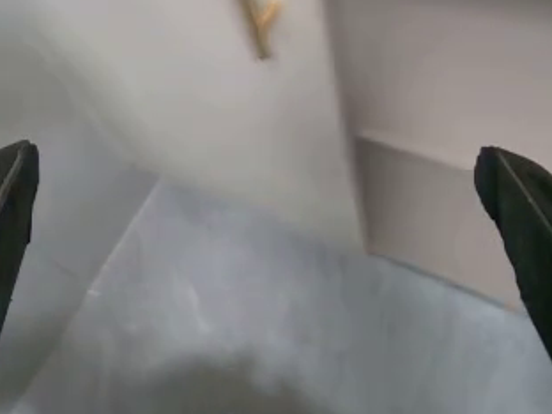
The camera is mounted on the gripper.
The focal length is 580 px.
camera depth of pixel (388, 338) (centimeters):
89.2
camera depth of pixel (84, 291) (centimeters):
98.7
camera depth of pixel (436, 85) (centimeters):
59.7
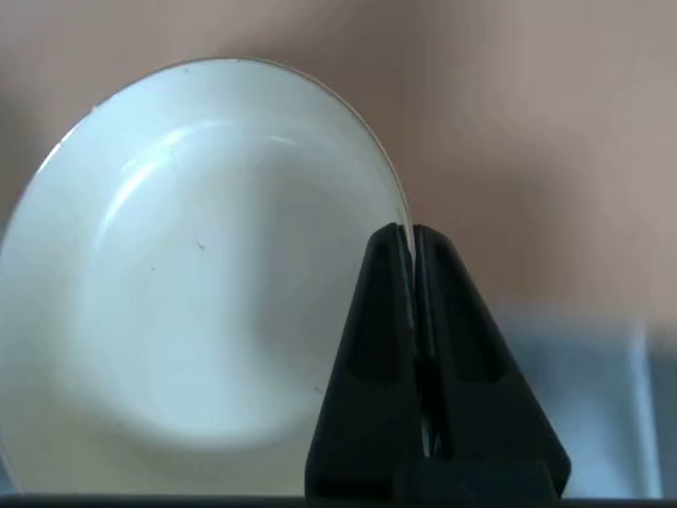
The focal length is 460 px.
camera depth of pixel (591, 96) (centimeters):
17.4
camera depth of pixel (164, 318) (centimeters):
17.3
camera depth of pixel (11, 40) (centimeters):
32.5
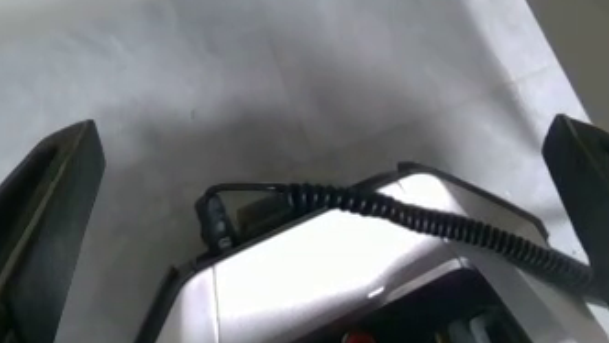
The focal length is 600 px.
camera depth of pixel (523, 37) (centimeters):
82.8
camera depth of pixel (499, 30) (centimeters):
81.9
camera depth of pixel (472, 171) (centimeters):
82.8
